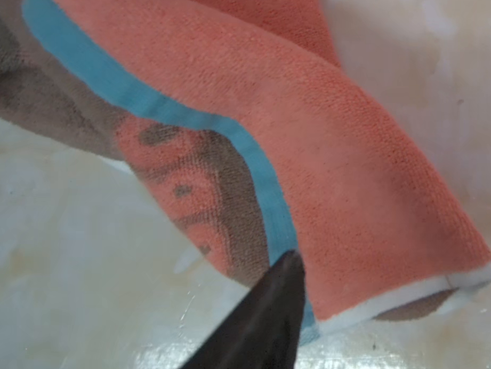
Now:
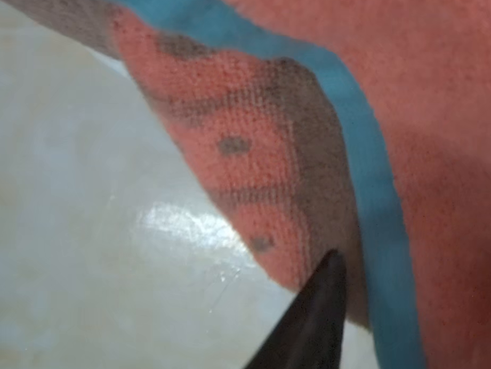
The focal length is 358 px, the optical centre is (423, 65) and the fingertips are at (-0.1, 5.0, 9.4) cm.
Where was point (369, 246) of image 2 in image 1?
[271, 240]
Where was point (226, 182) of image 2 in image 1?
[180, 213]
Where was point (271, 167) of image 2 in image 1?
[205, 200]
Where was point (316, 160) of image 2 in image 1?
[234, 193]
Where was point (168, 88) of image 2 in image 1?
[145, 163]
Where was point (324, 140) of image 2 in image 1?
[240, 181]
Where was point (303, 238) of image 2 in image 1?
[226, 243]
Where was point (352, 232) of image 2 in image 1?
[260, 237]
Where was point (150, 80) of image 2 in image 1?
[135, 161]
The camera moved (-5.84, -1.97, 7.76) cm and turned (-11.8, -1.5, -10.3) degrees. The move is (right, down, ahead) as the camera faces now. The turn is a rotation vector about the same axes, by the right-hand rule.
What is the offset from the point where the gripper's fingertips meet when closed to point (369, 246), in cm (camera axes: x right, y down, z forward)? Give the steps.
In image 1: (271, 240)
Lens distortion: small
Corrected for the turn = (271, 240) rotated by (11.8, 1.5, 10.3) degrees = (271, 129)
Shift in y = 129 - 246 = -117 px
Pixels from centre = 129 - 65 = 64 px
Depth = (focal length · move down - pixels from centre · move ahead) / shift = (358 · (-1.97) - 64 · 7.76) / (-117) = (-705.26 - 496.64) / (-117) = -1201.9 / (-117) = 10.3 cm
Right of the camera ≈ -1.5 cm
Down from the camera ≈ 4.9 cm
From the fingertips = (right, down, depth) - fingertips = (-1.5, 4.9, 10.3) - (-0.1, 5.0, 9.4) = (-1.4, -0.1, 0.9) cm
Between the fingers? maybe
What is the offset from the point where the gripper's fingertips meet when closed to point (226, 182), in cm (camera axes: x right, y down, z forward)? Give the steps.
In image 1: (180, 213)
Lens distortion: small, but non-square pixels can throw off triangulation
Depth by eye ≈ 10.0 cm
Right of the camera ≈ -5.5 cm
Down from the camera ≈ 3.1 cm
From the fingertips = (right, down, depth) - fingertips = (-5.5, 3.1, 10.0) - (-0.1, 5.0, 9.4) = (-5.4, -1.9, 0.6) cm
Between the fingers? no
